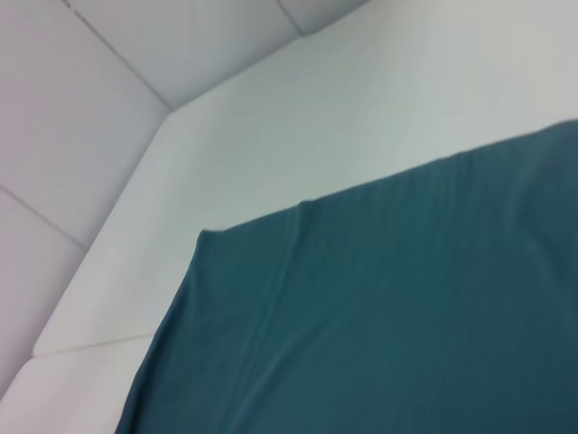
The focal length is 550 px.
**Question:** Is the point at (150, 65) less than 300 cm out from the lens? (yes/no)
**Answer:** Yes.

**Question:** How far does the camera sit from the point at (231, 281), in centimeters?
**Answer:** 63.9 cm.

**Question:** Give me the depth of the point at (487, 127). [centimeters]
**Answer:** 51.7 cm.

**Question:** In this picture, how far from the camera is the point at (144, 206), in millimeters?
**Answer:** 986 mm.

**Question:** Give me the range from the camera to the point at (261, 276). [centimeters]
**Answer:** 60.7 cm.

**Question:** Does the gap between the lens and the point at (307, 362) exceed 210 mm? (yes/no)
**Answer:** Yes.

